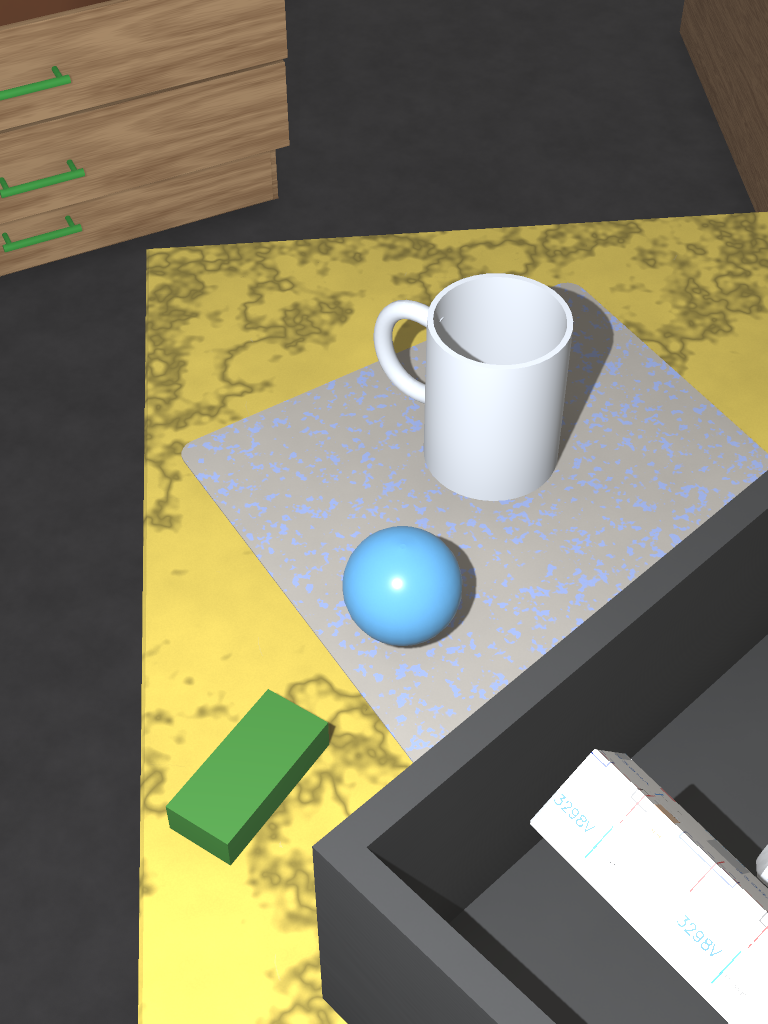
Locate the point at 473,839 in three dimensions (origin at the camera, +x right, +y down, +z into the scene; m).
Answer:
(0.035, 0.129, 0.609)

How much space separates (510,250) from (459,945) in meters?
0.53

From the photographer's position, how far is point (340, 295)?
3.016ft

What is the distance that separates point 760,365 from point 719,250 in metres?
0.10

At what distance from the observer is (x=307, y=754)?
68.8 centimetres

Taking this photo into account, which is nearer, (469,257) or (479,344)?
(479,344)

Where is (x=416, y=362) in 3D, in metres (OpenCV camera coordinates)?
(0.018, -0.085, 0.878)

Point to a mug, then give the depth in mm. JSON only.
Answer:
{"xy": [483, 404], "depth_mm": 757}

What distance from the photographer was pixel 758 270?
0.94 meters

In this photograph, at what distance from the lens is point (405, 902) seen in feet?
1.71

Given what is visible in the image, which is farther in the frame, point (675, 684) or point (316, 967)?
point (675, 684)

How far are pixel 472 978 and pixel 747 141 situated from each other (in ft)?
6.75

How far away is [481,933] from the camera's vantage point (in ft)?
2.10

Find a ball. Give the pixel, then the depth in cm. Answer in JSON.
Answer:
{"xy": [402, 585], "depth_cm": 70.3}

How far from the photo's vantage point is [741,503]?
0.64 m

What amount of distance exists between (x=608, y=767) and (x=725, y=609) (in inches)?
6.90

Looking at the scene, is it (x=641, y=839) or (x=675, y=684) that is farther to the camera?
(x=675, y=684)

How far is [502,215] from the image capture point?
2.35 metres

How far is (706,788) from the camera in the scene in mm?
687
